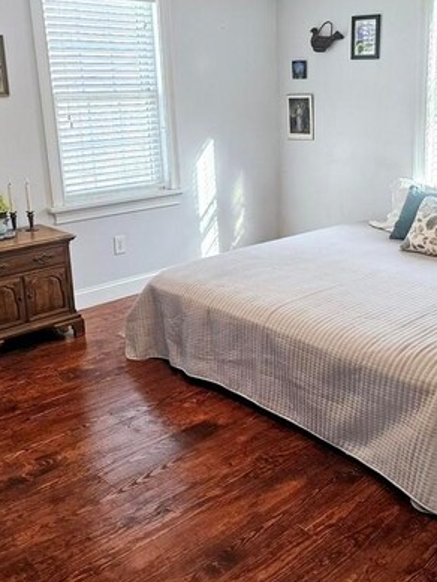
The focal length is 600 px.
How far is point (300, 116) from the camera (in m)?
4.891
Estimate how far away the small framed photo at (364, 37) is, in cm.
430.9
